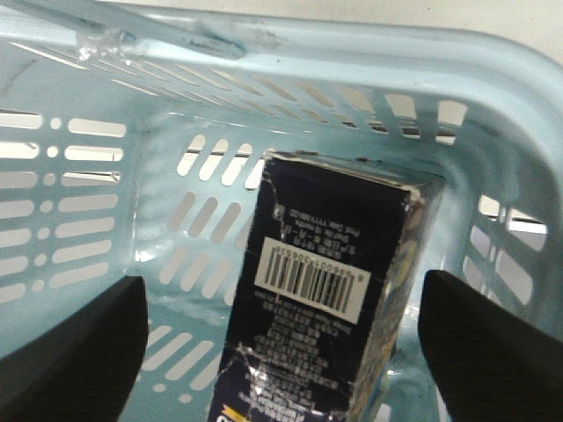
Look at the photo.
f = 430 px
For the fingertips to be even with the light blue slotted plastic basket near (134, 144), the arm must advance 0.205 m.
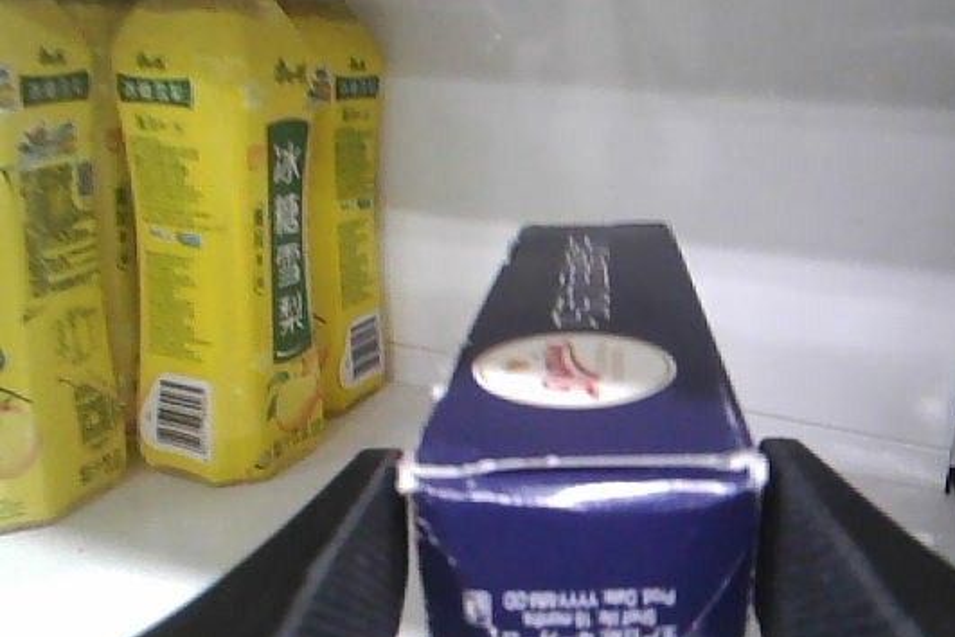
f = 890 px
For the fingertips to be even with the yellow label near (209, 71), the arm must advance 0.207 m.
